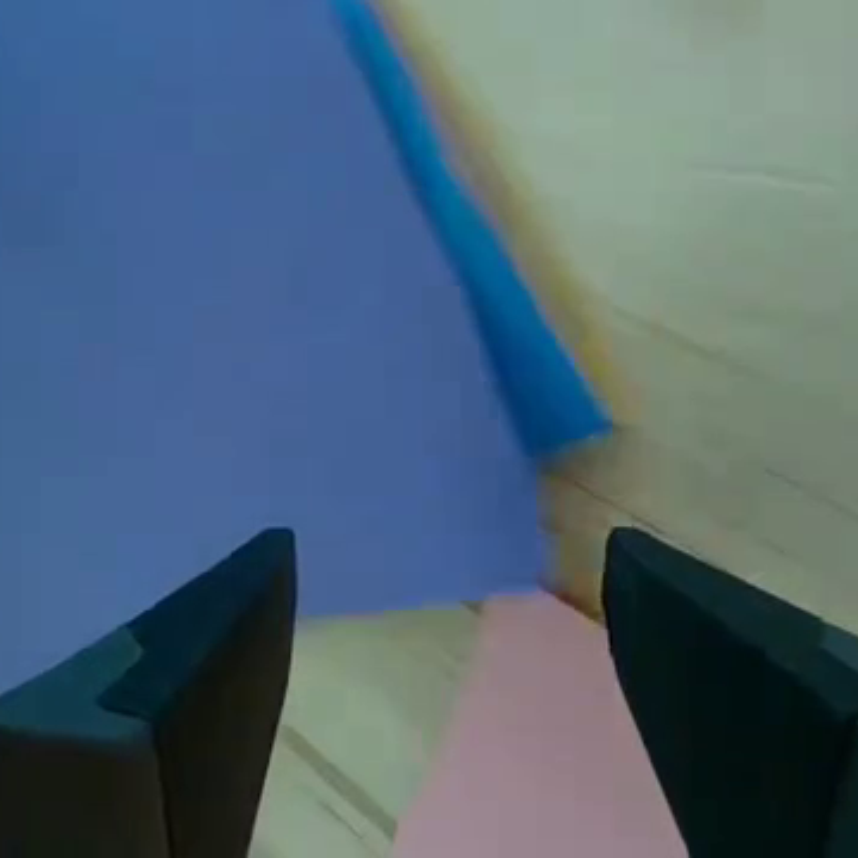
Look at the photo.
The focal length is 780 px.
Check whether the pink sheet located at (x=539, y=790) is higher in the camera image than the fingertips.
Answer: No.
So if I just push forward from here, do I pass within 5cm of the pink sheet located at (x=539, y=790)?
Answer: no
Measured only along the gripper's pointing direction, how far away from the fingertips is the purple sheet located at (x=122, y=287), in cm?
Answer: 9cm in the pointing direction.
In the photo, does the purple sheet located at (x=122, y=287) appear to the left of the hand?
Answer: yes
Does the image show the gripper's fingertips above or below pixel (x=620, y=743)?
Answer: The gripper's fingertips appear above pixel (x=620, y=743) in the image.
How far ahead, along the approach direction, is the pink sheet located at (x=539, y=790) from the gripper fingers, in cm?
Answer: Roughly 2cm ahead of the tips.
